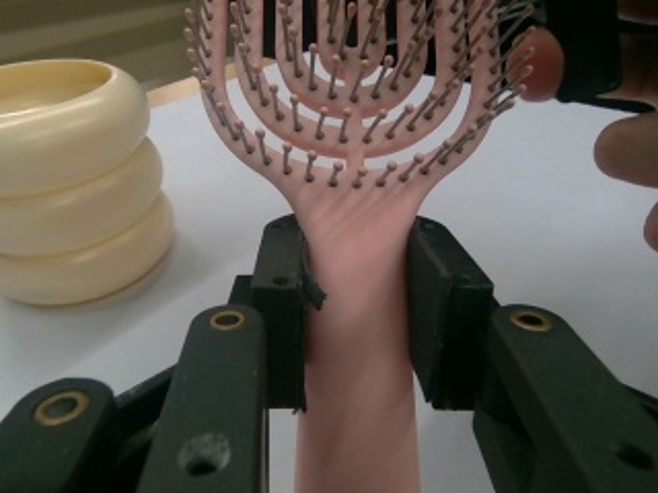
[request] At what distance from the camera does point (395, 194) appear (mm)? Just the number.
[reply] 97
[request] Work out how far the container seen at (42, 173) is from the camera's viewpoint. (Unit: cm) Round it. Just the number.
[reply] 17
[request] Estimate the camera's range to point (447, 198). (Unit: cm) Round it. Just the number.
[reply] 30
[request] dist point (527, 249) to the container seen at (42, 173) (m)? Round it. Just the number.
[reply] 0.24
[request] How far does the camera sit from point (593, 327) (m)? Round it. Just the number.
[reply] 0.21
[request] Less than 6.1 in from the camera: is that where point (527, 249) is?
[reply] No.
